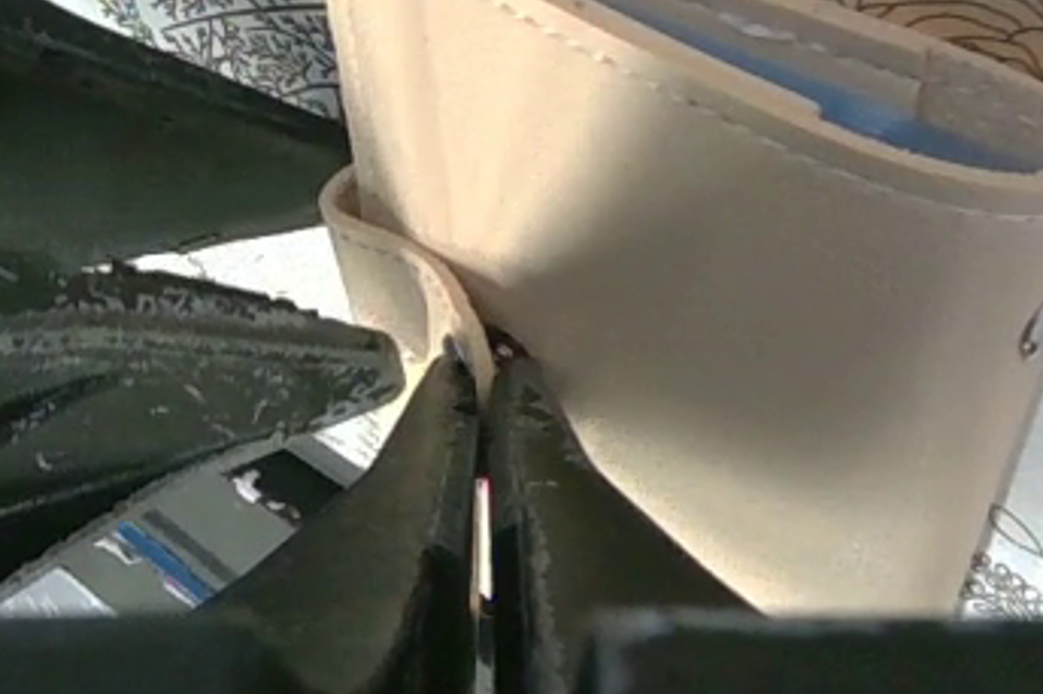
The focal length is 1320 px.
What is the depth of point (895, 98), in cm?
11.1
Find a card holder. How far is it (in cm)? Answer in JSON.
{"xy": [753, 198], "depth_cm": 11.4}
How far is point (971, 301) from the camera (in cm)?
10.7
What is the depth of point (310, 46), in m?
0.168
